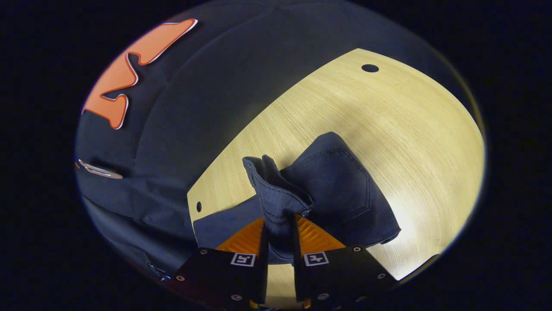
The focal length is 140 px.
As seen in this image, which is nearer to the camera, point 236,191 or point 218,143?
point 236,191

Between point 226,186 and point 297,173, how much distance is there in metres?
0.30

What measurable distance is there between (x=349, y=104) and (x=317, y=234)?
0.987 ft

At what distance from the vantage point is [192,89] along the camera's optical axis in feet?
0.78

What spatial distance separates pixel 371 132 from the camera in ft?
0.71

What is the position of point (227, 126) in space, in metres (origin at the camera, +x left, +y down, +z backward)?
(0.160, -0.117, -0.412)

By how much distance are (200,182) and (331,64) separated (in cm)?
76.1

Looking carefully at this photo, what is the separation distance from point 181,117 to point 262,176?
310 millimetres

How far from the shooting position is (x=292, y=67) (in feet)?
1.02

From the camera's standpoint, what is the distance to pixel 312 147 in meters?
0.23

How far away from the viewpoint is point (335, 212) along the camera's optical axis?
0.564 ft

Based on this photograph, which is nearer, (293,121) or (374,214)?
(374,214)

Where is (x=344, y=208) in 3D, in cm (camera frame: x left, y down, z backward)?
(-9.5, 8.0, -16.6)

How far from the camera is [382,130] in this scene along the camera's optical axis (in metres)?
0.20

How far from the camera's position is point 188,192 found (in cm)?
63.8

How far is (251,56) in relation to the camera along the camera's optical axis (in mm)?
232

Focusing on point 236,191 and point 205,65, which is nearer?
point 205,65

